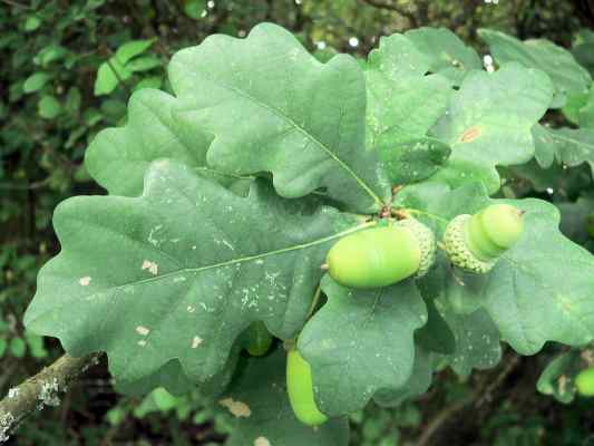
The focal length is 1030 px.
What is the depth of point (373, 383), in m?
0.293
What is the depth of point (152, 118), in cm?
34.1
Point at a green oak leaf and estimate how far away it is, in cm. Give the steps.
Position in the image: (178, 271)
Edge pixels: (28, 308), (356, 228)
Size in pixels = √((356 − 28)² + (308 − 228)²) = 338 px
Actual size ≈ 9.9 cm
Depth = focal length × actual size ÷ size in pixels = 1030 × 9.9 ÷ 338 = 30.2 cm
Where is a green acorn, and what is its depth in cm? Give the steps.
Position in the image: (382, 254)
Edge pixels: (328, 269), (435, 242)
Size in pixels = √((435 − 328)² + (269 − 242)²) = 110 px
Actual size ≈ 2.9 cm
Depth = focal length × actual size ÷ size in pixels = 1030 × 2.9 ÷ 110 = 27.2 cm
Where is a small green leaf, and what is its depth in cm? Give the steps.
Position in the image: (362, 342)
Edge pixels: (318, 404), (408, 280)
Size in pixels = √((408 − 318)² + (404 − 280)²) = 153 px
Actual size ≈ 4.4 cm
Depth = focal length × actual size ÷ size in pixels = 1030 × 4.4 ÷ 153 = 29.6 cm
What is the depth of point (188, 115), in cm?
30.2
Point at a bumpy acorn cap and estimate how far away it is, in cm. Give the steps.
Position in the image: (461, 248)
Edge pixels: (450, 221), (478, 273)
Size in pixels = √((478 − 450)² + (273 − 221)²) = 59 px
Actual size ≈ 1.7 cm
Depth = focal length × actual size ÷ size in pixels = 1030 × 1.7 ÷ 59 = 29.7 cm
